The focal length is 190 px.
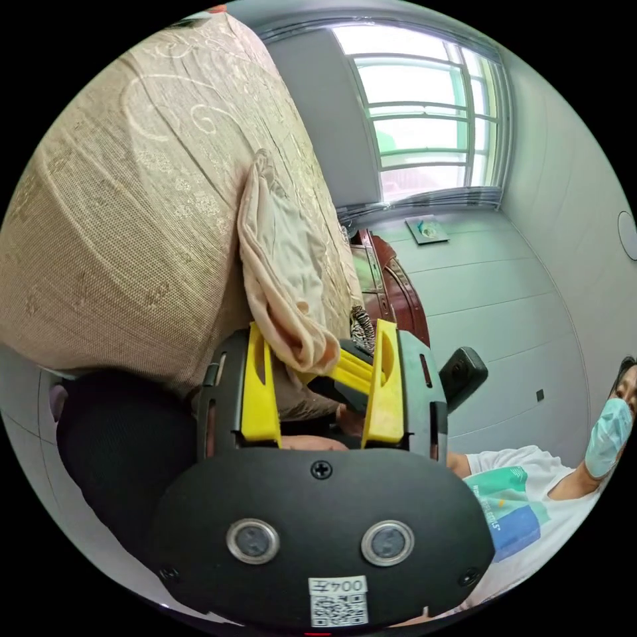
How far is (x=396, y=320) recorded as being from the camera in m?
1.928

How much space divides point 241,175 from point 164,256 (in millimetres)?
238

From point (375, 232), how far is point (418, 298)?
4.706ft

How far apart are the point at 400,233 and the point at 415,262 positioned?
0.643 m

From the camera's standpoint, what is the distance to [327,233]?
1.046 meters

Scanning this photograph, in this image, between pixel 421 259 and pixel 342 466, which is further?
pixel 421 259

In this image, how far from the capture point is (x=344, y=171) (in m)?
2.145

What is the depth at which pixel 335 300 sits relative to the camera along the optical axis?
32.36 inches

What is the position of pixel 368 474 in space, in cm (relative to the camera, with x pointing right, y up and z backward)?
(1.4, -4.5, -4.5)

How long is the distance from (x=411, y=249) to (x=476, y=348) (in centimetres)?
163.3

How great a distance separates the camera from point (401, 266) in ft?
7.524

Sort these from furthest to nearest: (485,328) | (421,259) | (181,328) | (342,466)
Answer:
(421,259) > (485,328) > (181,328) > (342,466)

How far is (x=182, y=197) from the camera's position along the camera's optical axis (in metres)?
0.127

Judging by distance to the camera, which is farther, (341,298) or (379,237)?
(379,237)

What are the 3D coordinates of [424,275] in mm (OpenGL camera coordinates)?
(1356, 655, -2250)

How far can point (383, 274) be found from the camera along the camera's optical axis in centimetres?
230.6

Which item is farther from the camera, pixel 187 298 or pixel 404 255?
pixel 404 255

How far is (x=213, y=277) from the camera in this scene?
17.3 centimetres

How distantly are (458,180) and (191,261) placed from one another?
402.2cm

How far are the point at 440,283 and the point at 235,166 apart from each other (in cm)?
256.0

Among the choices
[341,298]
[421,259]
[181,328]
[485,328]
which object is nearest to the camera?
[181,328]

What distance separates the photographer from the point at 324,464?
4.9 cm

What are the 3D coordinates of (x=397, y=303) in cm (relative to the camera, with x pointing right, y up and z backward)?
(84.5, 24.1, -203.5)
